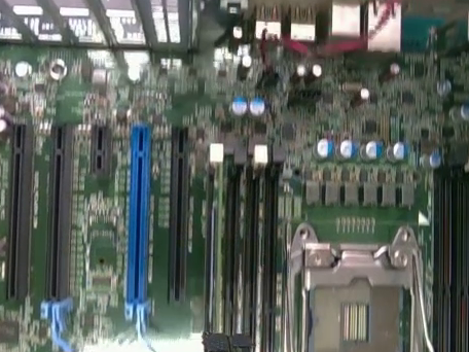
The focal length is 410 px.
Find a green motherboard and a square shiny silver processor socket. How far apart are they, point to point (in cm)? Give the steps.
Green motherboard: at (106, 251), depth: about 21.4 cm
Square shiny silver processor socket: at (358, 318), depth: about 21.6 cm
Difference in the image plane: about 13.9 cm
Depth difference = 21.6 - 21.4 = 0.2 cm
Straight-line distance = sqrt(difference in the image plane^2 + depth difference^2) = sqrt(13.9^2 + 0.2^2) = 13.9 cm
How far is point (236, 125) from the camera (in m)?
0.219
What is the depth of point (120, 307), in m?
0.213
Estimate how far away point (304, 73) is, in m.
0.210
